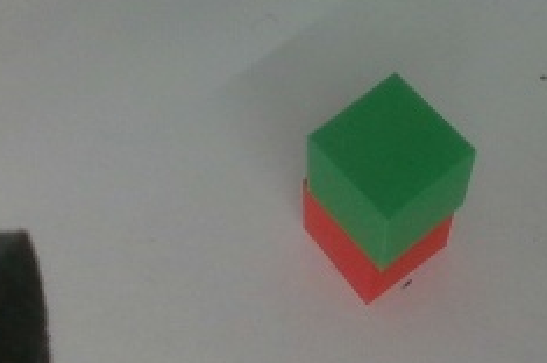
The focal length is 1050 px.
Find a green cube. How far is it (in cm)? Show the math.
Position in the image: (392, 157)
Opposite edges: (340, 112), (439, 223)
Size in the image = √((439 - 340)² + (223 - 112)²) = 149 px
True size ≈ 6.4 cm
Depth = focal length × true size / size in the image = 1050 × 6.4 / 149 = 45.1 cm
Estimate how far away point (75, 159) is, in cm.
55.3
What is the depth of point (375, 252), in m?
0.433
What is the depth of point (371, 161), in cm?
41.7
